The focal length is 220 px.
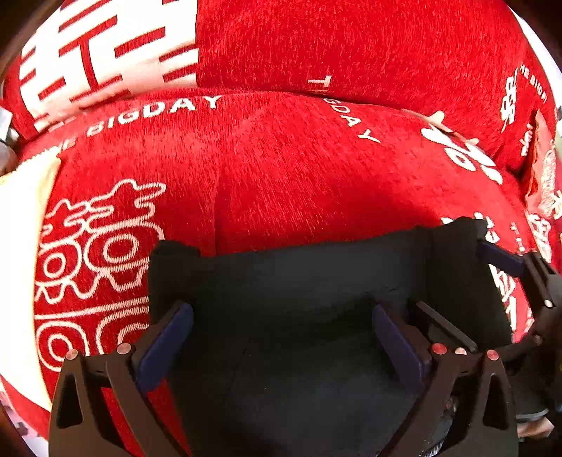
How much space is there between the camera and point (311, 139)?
0.236 metres

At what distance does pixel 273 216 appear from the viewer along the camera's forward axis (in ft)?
0.616

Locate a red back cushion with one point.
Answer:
(351,46)

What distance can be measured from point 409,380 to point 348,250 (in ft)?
0.248

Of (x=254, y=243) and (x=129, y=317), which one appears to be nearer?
(x=129, y=317)

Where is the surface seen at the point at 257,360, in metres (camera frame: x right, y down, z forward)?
(-0.014, 0.064, 0.103)

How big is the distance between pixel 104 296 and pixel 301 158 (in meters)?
0.229

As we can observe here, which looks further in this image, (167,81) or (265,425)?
(167,81)

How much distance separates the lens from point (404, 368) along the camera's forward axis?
6.8cm

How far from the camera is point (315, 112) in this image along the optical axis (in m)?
0.274

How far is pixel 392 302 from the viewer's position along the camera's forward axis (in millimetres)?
116

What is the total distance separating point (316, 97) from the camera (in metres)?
0.306

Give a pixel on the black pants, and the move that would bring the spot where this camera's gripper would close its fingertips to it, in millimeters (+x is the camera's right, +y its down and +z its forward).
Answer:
(299, 274), offset (9, -17, -19)

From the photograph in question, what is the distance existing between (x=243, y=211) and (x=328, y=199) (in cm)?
7.9

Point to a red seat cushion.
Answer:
[281, 176]

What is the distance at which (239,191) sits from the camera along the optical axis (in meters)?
0.205

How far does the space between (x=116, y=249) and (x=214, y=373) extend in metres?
0.127

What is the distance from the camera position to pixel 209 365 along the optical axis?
10.1 cm

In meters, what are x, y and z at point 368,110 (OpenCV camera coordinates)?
(0.145, -0.220, 0.302)

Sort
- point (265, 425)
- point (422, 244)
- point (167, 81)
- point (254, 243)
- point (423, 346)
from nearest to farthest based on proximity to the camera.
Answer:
point (423, 346) < point (265, 425) < point (422, 244) < point (254, 243) < point (167, 81)
